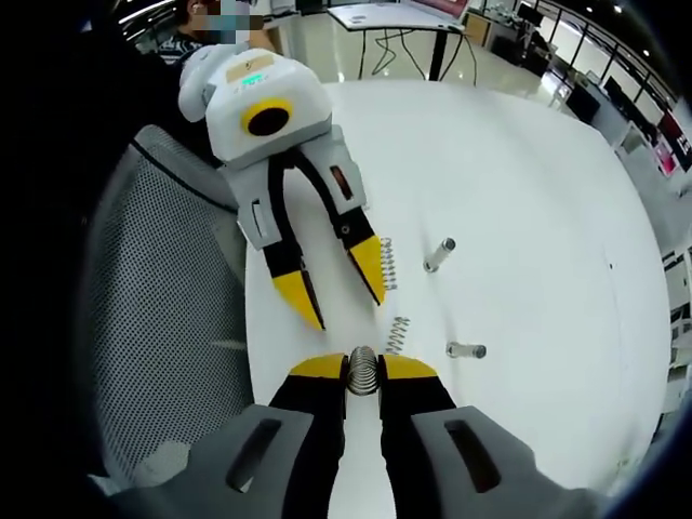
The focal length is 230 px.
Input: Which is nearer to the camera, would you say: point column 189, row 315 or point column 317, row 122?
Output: Point column 317, row 122
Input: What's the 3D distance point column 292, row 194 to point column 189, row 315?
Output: 18.9 cm
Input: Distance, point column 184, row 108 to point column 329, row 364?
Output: 15.5 cm
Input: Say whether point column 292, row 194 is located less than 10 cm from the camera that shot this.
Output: No
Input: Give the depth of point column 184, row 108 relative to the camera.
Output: 7.9 cm
